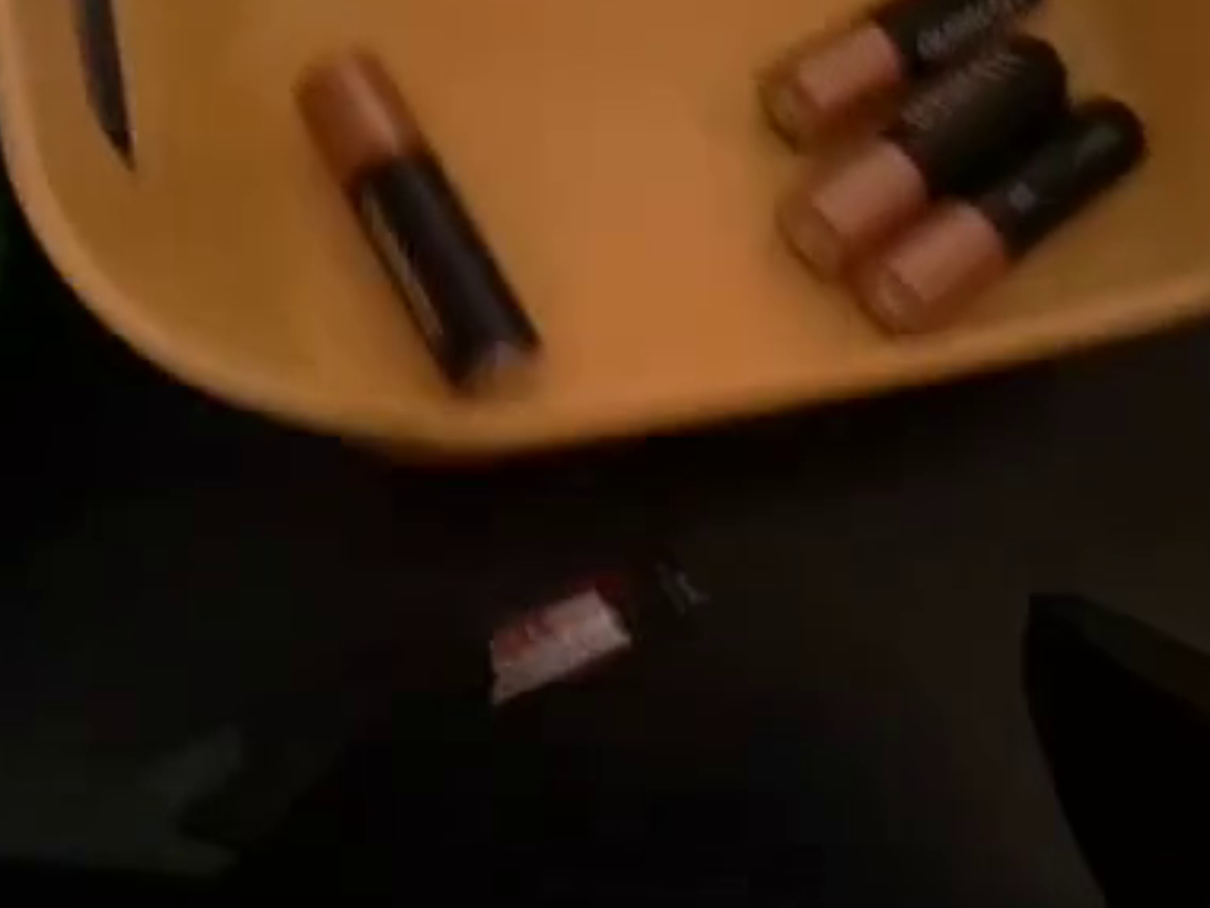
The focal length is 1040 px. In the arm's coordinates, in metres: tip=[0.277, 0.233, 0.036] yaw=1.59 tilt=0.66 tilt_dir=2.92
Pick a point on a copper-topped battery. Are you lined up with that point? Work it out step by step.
Copper-topped battery: pixel (947, 14)
Where the gripper would land if lowered straight down: (682, 667)
Gap right in the image ~ 0.038 m
Gap up in the image ~ 0.096 m
Image right, in the arm's axes = (cos(yaw), sin(yaw)) = (cos(1.59), sin(1.59)) = (-0.019, 1.000)
Image up, in the arm's axes = (-sin(yaw), cos(yaw)) = (-1.000, -0.019)
Move = gap right * image right + gap up * image up = 0.038 * (-0.019, 1.000) + 0.096 * (-1.000, -0.019) = (-0.097, 0.036) m
Goal = tip + move = (0.277, 0.233) + (-0.097, 0.036) = (0.180, 0.269) m
Distance to move = sqrt((-0.097)**2 + 0.036**2) = 0.103 m
Lined up (within 0.02 m)? 0.103 >= 0.02, so no
